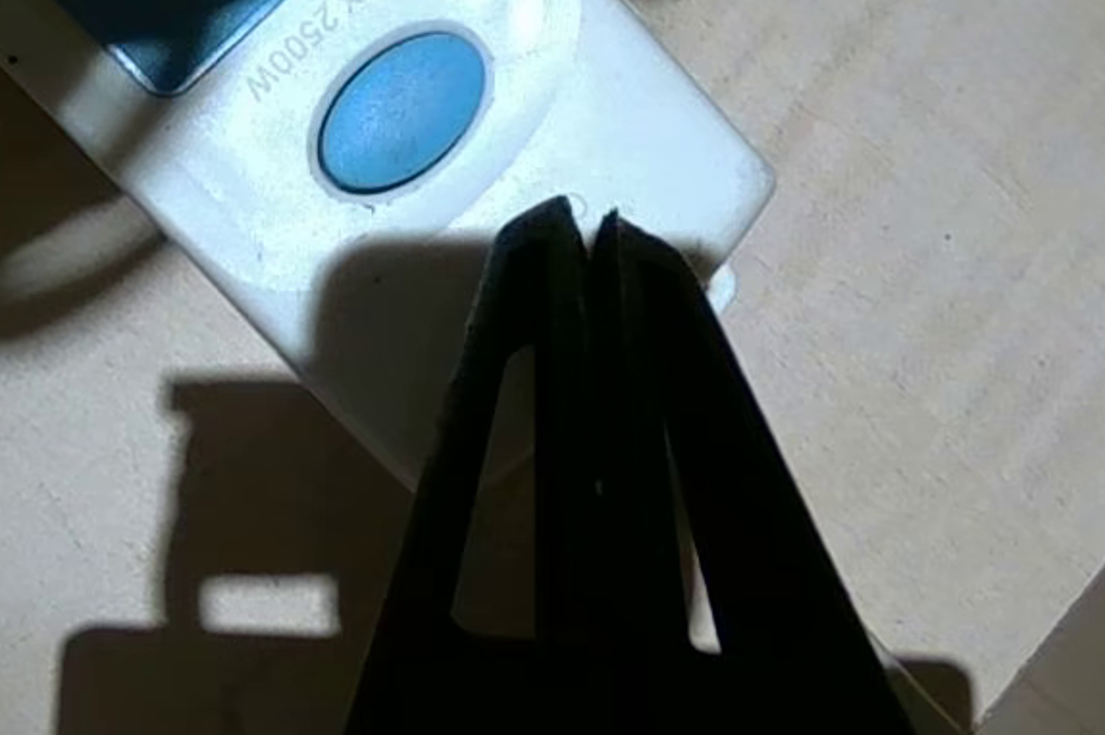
In this image, the depth of the round blue button is roughly 5.5 inches.
The length of the round blue button is about 0.9 inches.
In reality, the round blue button is 0.5 inches wide.
